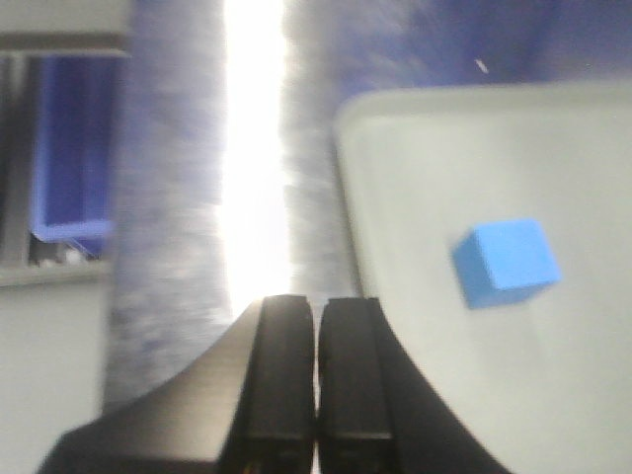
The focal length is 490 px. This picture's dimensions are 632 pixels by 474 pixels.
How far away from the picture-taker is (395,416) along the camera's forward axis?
0.076 metres

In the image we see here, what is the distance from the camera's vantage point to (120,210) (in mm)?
271

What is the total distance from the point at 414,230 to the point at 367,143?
65 mm

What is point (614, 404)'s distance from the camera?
24.3 cm

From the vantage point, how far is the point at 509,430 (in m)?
0.232

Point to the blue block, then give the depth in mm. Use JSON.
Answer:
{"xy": [507, 263], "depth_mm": 234}

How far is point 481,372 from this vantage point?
0.243 metres

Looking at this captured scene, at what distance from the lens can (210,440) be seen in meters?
0.064

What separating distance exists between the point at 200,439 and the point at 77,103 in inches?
41.22

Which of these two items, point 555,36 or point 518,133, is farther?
point 555,36

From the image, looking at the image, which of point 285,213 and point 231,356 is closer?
point 231,356

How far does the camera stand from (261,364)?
0.089m

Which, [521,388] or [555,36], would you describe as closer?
[521,388]

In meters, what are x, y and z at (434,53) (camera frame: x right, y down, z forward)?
(0.094, -0.118, 0.361)

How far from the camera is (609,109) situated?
34.2 cm

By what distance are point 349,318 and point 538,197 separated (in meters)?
0.237

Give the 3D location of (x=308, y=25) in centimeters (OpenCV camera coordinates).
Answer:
(0.2, -14.0, 36.2)

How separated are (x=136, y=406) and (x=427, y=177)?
0.821 feet
